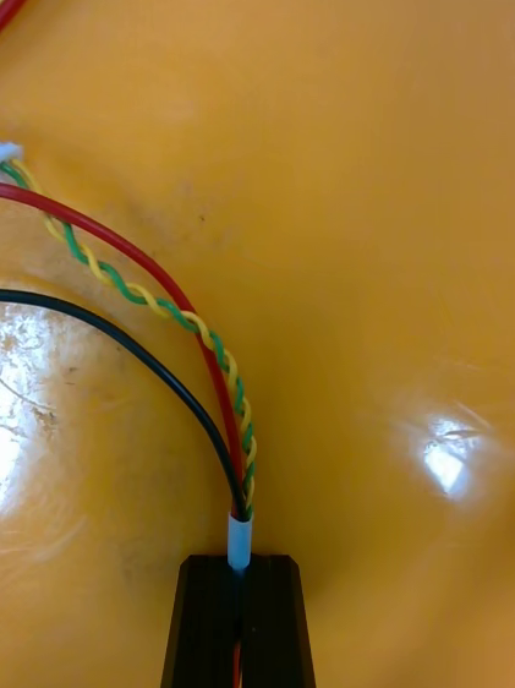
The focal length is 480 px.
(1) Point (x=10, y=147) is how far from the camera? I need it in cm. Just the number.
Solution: 6.6
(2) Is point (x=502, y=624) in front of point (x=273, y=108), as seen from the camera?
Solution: no
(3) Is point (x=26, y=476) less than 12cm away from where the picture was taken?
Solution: yes
